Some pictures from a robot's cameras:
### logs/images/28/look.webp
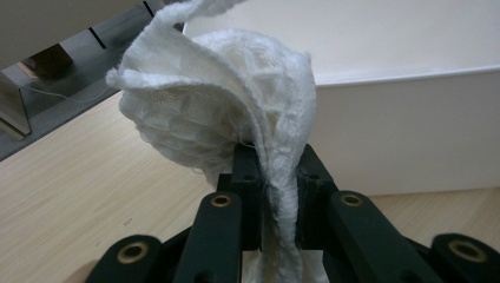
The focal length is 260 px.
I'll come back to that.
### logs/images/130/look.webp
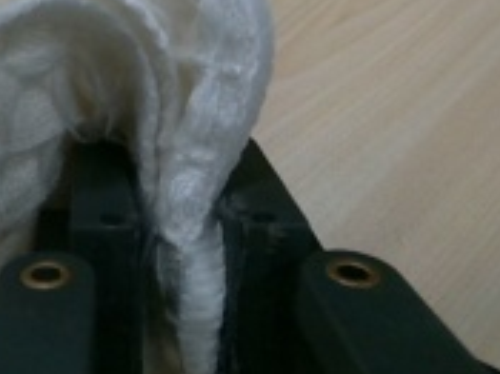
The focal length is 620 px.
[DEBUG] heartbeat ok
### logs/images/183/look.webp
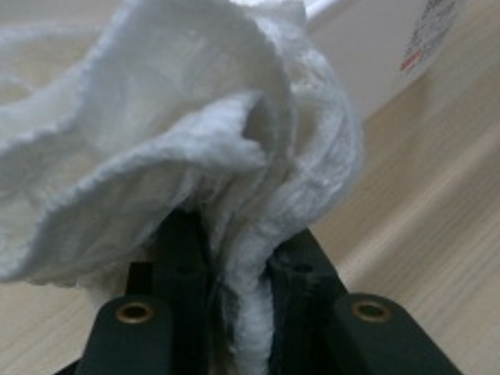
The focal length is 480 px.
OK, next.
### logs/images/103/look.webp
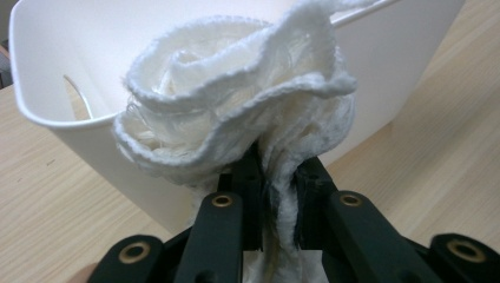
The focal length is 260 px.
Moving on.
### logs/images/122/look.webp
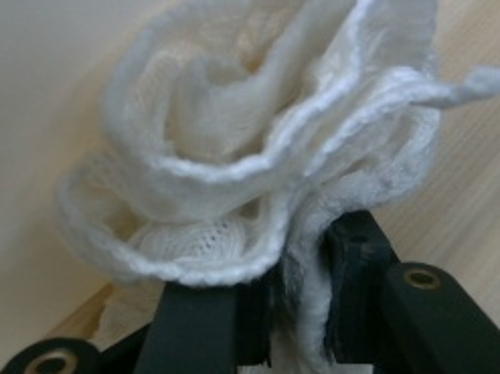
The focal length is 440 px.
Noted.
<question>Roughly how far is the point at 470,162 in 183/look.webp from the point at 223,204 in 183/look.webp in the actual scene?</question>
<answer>roughly 0.133 m</answer>
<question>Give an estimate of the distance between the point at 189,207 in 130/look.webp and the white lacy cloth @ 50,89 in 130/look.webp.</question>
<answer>roughly 0.025 m</answer>
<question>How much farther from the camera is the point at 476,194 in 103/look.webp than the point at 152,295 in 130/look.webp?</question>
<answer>0.115 m</answer>
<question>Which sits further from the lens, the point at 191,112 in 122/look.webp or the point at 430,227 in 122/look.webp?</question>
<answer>the point at 430,227 in 122/look.webp</answer>
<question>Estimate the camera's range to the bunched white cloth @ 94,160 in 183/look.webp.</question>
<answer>roughly 0.082 m</answer>
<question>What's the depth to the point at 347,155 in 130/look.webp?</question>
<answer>roughly 0.250 m</answer>
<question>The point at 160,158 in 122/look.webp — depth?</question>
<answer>roughly 0.081 m</answer>
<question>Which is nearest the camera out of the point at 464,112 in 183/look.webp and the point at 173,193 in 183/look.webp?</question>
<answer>the point at 173,193 in 183/look.webp</answer>
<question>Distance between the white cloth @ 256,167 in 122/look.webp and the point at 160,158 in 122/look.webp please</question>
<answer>roughly 0.018 m</answer>
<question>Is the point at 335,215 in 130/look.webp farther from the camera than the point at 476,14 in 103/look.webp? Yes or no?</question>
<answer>no</answer>
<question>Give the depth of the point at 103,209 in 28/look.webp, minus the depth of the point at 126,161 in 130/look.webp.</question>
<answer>0.179 m</answer>
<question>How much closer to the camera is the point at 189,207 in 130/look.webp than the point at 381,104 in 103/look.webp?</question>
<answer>0.124 m</answer>
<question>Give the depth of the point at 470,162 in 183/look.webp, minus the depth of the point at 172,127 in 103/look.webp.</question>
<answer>0.100 m</answer>
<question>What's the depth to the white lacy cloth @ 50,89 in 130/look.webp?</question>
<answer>roughly 0.082 m</answer>
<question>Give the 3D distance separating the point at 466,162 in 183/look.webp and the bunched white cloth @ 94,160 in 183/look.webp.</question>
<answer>roughly 0.152 m</answer>
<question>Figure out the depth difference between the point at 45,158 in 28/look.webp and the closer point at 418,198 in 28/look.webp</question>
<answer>roughly 0.107 m</answer>
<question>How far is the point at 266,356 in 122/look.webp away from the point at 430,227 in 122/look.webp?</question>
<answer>roughly 0.084 m</answer>
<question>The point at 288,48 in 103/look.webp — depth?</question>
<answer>roughly 0.083 m</answer>
